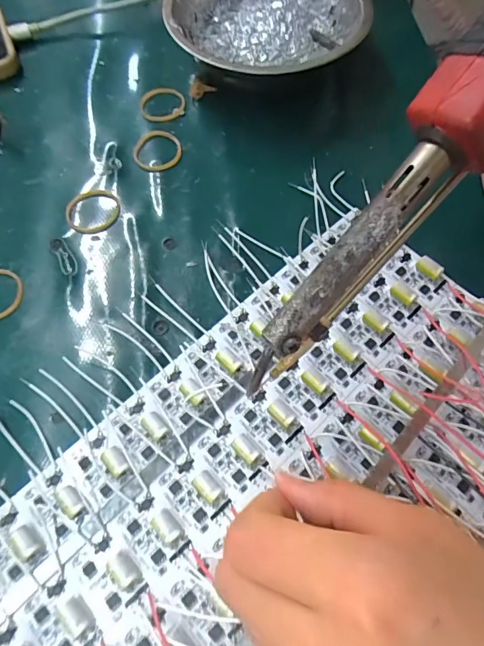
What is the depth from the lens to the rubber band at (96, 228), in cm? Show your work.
Edge pixels: (65, 213), (120, 212)
True size across the view: about 3.2 cm
Size in pixels = sqrt((120 - 65)^2 + (213 - 212)^2) = 55 px
Focal length: about 440 px
Depth = focal length * true size / size in pixels = 440 * 3.2 / 55 = 25.6 cm
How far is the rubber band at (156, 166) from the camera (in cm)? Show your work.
Edge pixels: (133, 151), (182, 151)
True size across the view: about 3.1 cm
Size in pixels = 182 - 133 = 49 px
Depth = focal length * true size / size in pixels = 440 * 3.1 / 49 = 27.8 cm
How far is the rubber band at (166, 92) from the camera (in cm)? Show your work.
Edge pixels: (140, 105), (186, 105)
True size across the view: about 3.1 cm
Size in pixels = 186 - 140 = 46 px
Depth = focal length * true size / size in pixels = 440 * 3.1 / 46 = 29.7 cm
